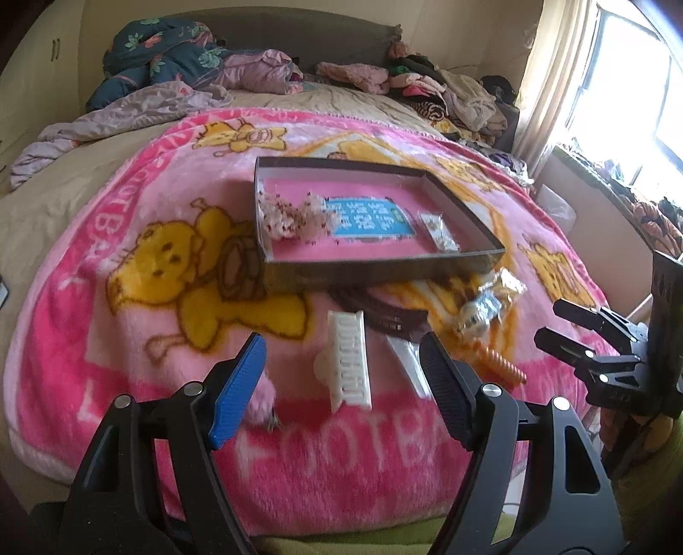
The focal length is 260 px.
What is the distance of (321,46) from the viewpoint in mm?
1407

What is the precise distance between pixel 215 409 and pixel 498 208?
2.018 feet

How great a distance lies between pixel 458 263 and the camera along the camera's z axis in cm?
27.7

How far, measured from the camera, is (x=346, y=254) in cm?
28.4

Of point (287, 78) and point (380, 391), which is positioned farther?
point (287, 78)

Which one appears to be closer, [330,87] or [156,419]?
[156,419]

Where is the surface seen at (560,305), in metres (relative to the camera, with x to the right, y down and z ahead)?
(0.222, 0.033, 0.196)

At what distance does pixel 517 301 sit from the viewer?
301 mm

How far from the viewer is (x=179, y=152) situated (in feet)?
1.298

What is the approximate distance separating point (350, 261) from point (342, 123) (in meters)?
0.635

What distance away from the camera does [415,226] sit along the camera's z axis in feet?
1.160

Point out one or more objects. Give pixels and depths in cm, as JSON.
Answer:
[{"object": "clip", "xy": [348, 363], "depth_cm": 17.5}]

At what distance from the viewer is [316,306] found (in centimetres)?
23.7

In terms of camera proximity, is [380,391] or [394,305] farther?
[394,305]

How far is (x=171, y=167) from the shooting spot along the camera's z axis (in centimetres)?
35.4

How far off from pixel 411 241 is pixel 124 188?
438 mm

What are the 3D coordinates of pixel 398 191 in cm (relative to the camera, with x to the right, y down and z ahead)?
(9.9, -13.9, 42.8)

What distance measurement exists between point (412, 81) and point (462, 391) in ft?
6.061
